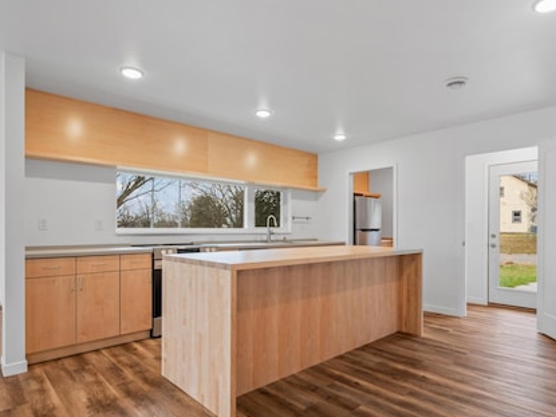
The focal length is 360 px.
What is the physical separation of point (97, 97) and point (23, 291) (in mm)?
1953

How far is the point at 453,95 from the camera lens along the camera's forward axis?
11.6ft

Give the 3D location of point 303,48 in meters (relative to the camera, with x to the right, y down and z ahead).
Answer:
(0.19, -1.16, 2.71)

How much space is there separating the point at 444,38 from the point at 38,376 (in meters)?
3.84

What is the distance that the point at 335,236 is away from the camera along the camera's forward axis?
6.05 meters

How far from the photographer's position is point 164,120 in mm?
4363

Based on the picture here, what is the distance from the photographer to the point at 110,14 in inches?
91.3

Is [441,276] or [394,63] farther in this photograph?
[441,276]

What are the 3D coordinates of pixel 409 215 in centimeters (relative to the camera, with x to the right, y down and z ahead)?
(185, 11, 502)

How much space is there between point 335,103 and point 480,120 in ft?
6.14

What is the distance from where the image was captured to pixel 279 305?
259 centimetres

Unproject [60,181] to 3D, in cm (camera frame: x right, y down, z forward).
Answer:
(-218, -26, 370)

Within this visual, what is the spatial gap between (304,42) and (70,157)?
2.49 meters

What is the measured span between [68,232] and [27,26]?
1.97 meters

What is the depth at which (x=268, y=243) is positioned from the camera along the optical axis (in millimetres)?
5268

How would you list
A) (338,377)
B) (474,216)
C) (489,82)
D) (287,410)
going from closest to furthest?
(287,410), (338,377), (489,82), (474,216)

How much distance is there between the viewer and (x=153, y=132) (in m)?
4.26

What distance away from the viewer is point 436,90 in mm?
3433

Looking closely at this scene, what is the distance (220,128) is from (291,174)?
1.53 metres

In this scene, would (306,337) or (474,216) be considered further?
(474,216)

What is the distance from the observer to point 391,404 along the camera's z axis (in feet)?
7.28

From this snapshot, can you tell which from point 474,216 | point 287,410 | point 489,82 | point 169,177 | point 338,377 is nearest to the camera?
point 287,410
